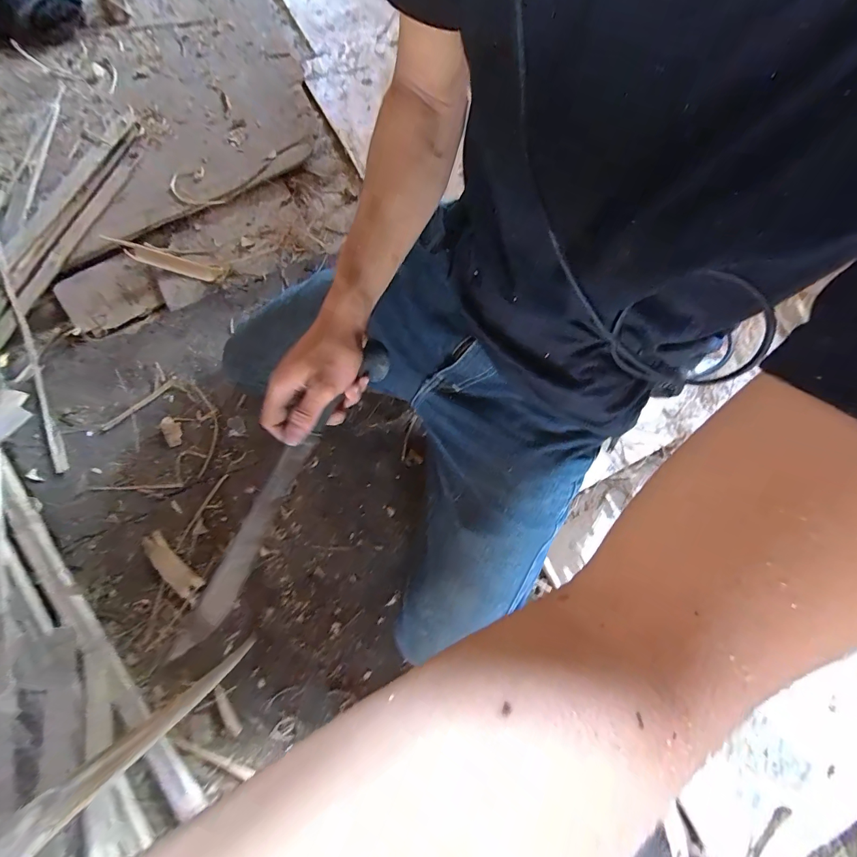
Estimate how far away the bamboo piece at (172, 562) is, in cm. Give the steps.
Opposite edges: (143, 538), (197, 596)
Real size ≈ 13.8 cm
Apparent size = √((197 - 143)² + (596 - 538)²) = 79 px
Focal length ≈ 380 px
Depth = focal length · real size / apparent size = 380 · 13.8 / 79 = 66.4 cm
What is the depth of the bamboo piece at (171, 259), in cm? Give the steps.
Opposite edges: (103, 238), (224, 275)
Real size ≈ 26.2 cm
Apparent size = √((224 - 103)² + (275 - 238)²) = 127 px
Depth = focal length · real size / apparent size = 380 · 26.2 / 127 = 78.4 cm
